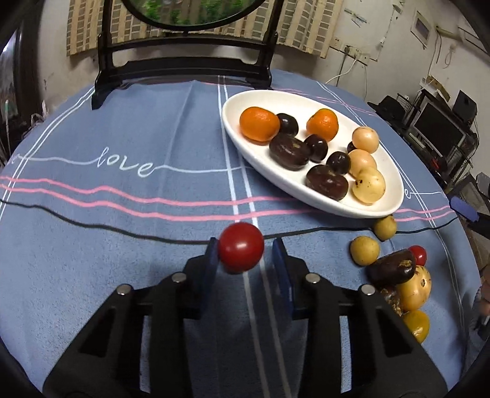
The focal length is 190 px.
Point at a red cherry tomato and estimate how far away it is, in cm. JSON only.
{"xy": [240, 245], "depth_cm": 10.8}
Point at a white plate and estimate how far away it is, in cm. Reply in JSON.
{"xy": [300, 107], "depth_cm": 29.0}
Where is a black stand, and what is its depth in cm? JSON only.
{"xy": [111, 76], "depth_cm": 25.5}
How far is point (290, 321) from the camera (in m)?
0.10
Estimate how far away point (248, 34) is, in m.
0.66
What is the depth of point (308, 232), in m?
0.15
